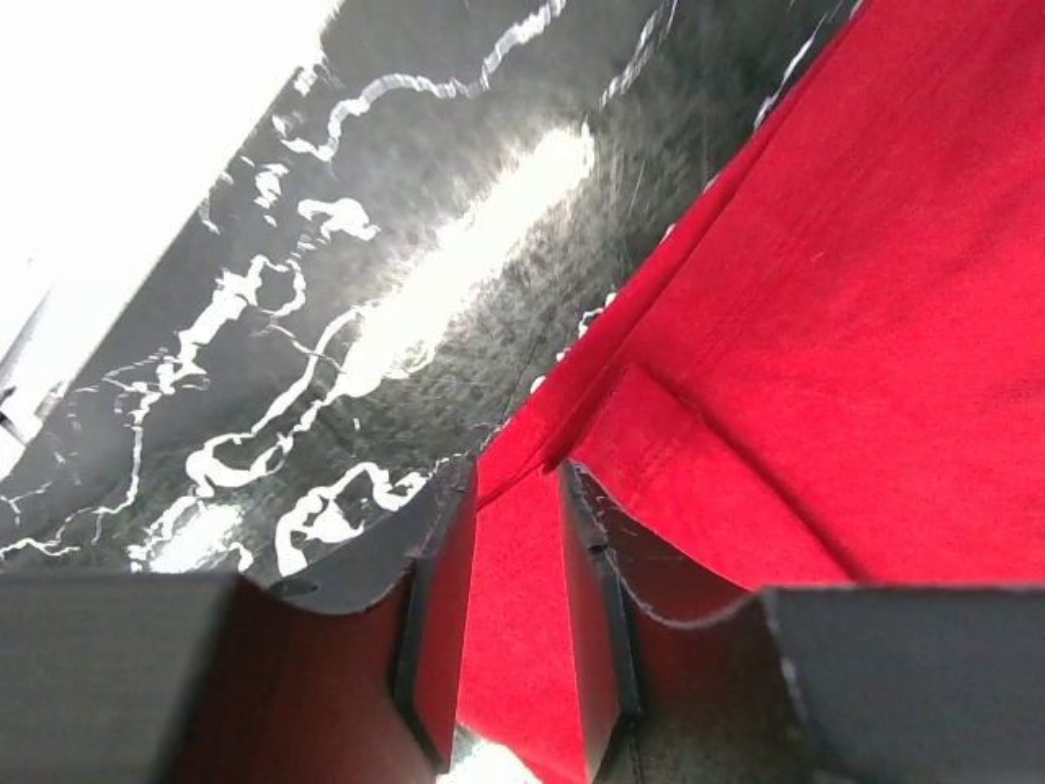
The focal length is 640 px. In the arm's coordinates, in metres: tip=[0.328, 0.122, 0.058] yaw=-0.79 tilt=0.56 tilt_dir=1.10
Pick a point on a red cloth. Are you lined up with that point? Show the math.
Red cloth: pixel (807, 392)
Going straight down, the gripper lands at: (547, 413)
Offset right in the picture ≈ 0.072 m
Offset up in the picture ≈ 0.012 m
Picture right, in the arm's axes = (cos(yaw), sin(yaw)) = (cos(-0.79), sin(-0.79)) = (0.704, -0.710)
Picture up, in the arm's axes = (-sin(yaw), cos(yaw)) = (0.710, 0.704)
Move = offset right × picture right + offset up × picture up = 0.072 × (0.704, -0.710) + 0.012 × (0.710, 0.704) = (0.059, -0.043) m
New position = tip + move = (0.328, 0.122) + (0.059, -0.043) = (0.387, 0.079) m
Length of the move = √(0.059² + (-0.043)²) = 0.073 m
Lined up (within 0.02 m)? 0.073 ≥ 0.02, so no
